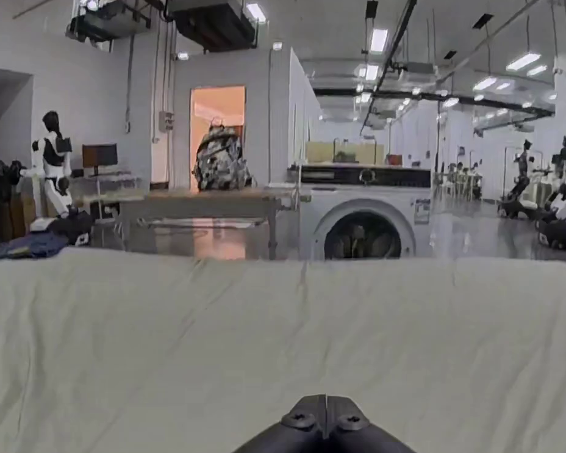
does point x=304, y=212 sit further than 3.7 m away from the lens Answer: No
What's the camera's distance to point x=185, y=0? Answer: ~4.73 m
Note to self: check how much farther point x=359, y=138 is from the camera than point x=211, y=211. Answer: ~6.41 m
